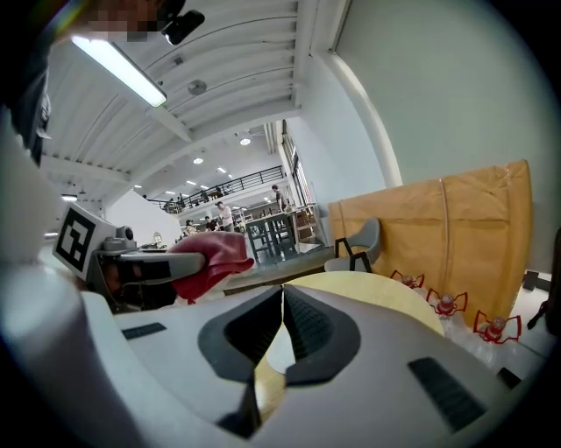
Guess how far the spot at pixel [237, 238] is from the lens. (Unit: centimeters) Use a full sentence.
From the viewpoint of this photo, the spot at pixel [237, 238] is 22.6 cm away.
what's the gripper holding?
nothing that i can see
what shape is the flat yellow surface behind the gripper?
it looks round, with a curved edge.
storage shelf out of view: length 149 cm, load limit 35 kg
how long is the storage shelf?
149 cm
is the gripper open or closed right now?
it looks slightly open, with a narrow gap between the black fingers.
